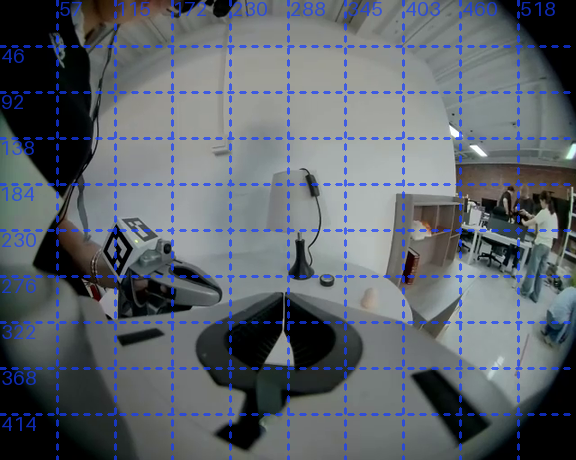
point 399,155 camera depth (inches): 26.3
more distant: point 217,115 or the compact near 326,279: point 217,115
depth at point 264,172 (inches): 25.5
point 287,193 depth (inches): 14.2
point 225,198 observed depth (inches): 26.0
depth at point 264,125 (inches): 23.3
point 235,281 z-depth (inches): 18.7
